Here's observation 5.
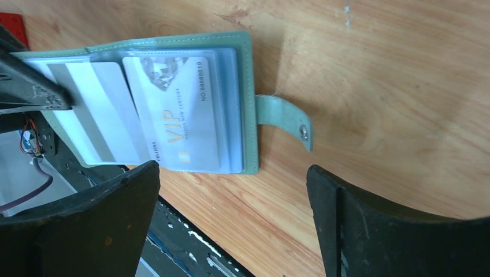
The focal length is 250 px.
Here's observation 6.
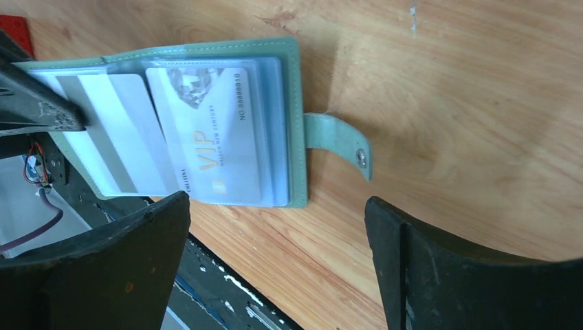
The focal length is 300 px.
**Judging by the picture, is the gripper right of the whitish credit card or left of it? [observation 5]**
right

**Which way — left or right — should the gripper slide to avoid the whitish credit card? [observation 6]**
right

